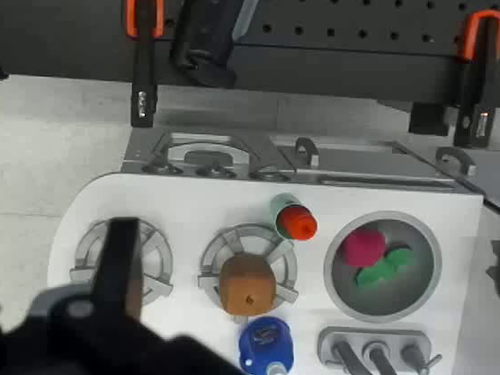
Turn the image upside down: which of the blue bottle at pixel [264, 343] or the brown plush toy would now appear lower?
the brown plush toy
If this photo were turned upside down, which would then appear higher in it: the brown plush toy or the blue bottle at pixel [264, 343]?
the blue bottle
